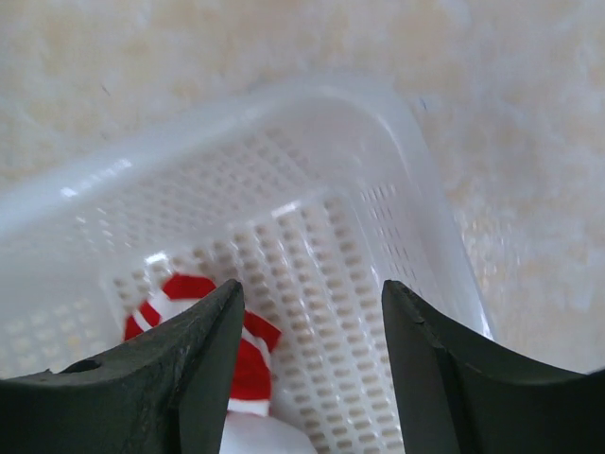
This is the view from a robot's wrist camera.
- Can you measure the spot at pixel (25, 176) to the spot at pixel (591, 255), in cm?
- 38.2cm.
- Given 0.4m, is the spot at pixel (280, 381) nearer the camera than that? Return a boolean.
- True
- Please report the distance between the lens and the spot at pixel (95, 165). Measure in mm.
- 292mm.
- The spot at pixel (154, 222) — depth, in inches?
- 11.3in.
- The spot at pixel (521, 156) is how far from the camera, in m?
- 0.236m.
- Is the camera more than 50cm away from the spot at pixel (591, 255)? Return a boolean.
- False
